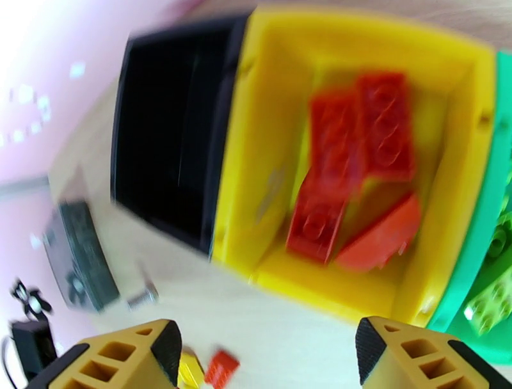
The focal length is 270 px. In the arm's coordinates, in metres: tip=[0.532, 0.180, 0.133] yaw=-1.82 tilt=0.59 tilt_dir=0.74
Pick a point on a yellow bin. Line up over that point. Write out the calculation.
Yellow bin: pixel (448, 211)
Going straight down, the gripper lands at: (334, 257)
Gap right in the picture: about 0.062 m
Gap up in the picture: about 0.041 m
Picture right, in the arm's axes = (cos(yaw), sin(yaw)) = (cos(-1.82), sin(-1.82)) = (-0.247, -0.969)
Picture up, in the arm's axes = (-sin(yaw), cos(yaw)) = (0.969, -0.247)
Move = gap right * picture right + gap up * picture up = 0.062 * (-0.247, -0.969) + 0.041 * (0.969, -0.247) = (0.024, -0.070) m
Target = tip + move = (0.532, 0.180) + (0.024, -0.070) = (0.556, 0.110) m
Distance to move = sqrt(0.024^2 + (-0.070)^2) = 0.074 m
Lined up before the move (within 0.02 m)? 0.074 >= 0.02, so no
